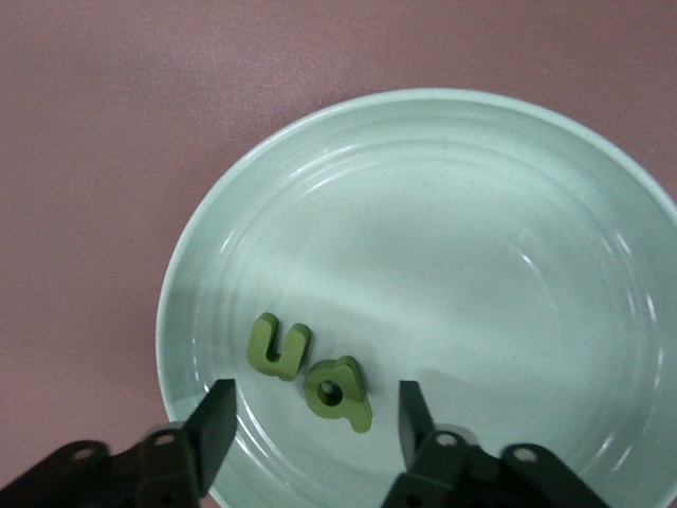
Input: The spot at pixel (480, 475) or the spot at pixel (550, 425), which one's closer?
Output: spot at pixel (480, 475)
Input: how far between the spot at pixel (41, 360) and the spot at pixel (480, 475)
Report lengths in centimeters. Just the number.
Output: 20.4
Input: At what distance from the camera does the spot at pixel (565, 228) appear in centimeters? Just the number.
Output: 15.1
